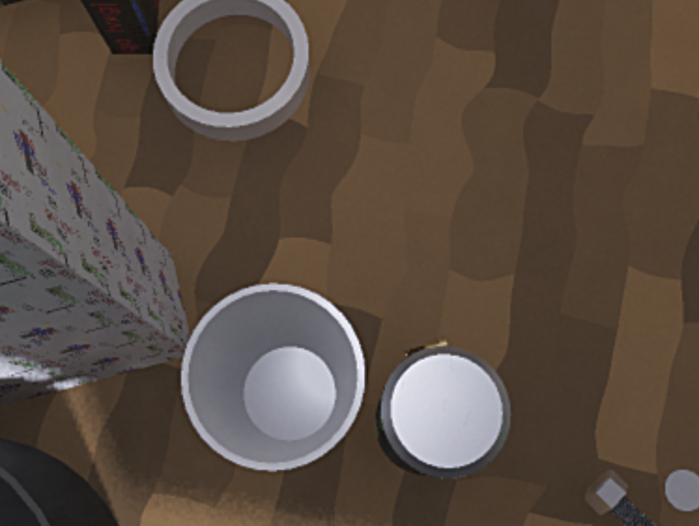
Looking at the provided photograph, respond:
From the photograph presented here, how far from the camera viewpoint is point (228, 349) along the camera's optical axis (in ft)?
1.505

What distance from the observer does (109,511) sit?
19.60 inches

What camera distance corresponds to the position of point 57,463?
0.491m

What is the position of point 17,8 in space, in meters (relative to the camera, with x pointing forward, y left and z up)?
(0.566, 0.212, 0.162)

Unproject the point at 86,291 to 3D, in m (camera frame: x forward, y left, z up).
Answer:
(0.322, 0.093, -0.010)

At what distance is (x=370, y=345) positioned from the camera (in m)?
0.520

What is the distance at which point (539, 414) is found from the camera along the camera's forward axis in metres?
0.511

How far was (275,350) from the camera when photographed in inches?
20.29

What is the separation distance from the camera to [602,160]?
1.779 feet

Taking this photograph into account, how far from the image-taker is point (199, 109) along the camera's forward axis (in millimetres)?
525
